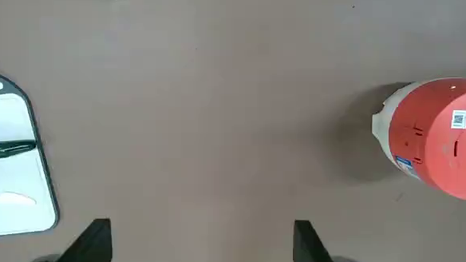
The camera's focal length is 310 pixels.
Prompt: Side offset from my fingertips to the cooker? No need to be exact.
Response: right by 303 mm

